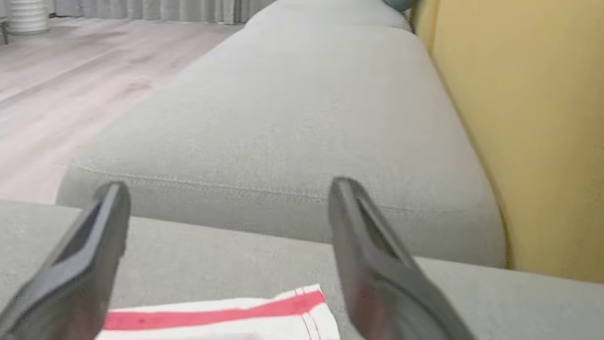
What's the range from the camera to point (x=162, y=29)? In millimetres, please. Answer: 3370 millimetres
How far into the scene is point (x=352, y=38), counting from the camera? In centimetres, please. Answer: 129.0 centimetres
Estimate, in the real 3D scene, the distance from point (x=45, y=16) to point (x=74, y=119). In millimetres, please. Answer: 2036 millimetres
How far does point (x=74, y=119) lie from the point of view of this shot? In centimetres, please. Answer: 168.2 centimetres
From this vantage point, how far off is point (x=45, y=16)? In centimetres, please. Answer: 322.2 centimetres
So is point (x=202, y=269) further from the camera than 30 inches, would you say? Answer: no
